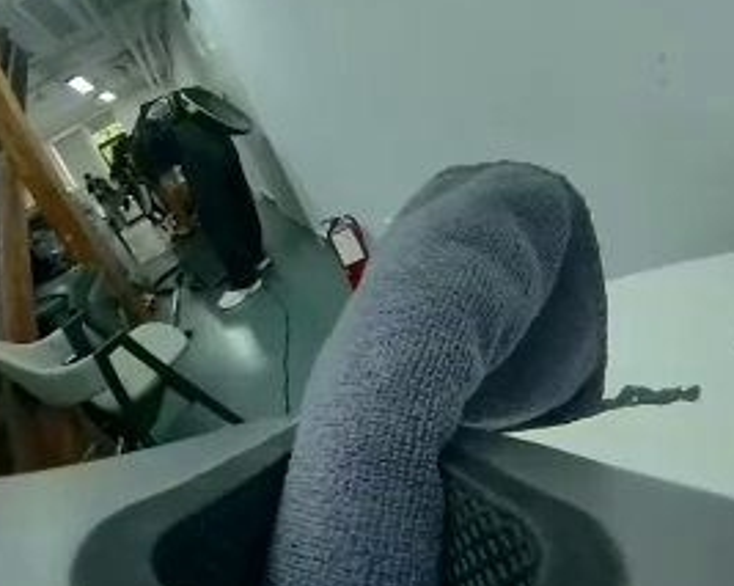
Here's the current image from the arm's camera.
Input: What distance is there between the surface at [276, 240] and the surface at [380, 518] in millimetres? Just the number.
Output: 3085
Input: What distance is there between the surface at [584, 182] and the surface at [375, 455] in millimetres? Just the number.
Output: 624
Input: What distance is there between the surface at [655, 166] and the surface at [229, 81] in millimetres? Just the number.
Output: 2620
Input: In this image, which is closer: the surface at [380, 518] or the surface at [584, 182]?
Output: surface at [380, 518]
Input: Could you figure out which of the surface at [655, 166] and the surface at [375, 455] is farther away?
Output: surface at [655, 166]
